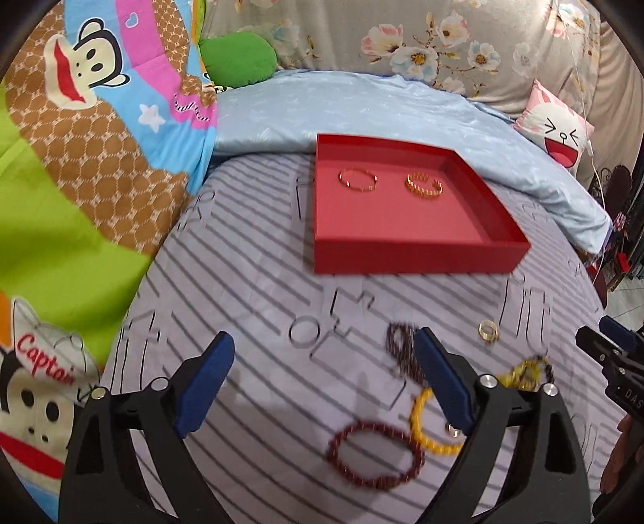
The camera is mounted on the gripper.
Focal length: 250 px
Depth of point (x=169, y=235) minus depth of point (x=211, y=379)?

18.0 cm

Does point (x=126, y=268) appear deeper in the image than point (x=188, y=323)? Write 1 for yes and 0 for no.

1

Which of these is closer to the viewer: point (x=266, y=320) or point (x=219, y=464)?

point (x=219, y=464)

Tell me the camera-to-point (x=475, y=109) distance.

76.7 cm

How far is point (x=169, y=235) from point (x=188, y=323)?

13.4 cm

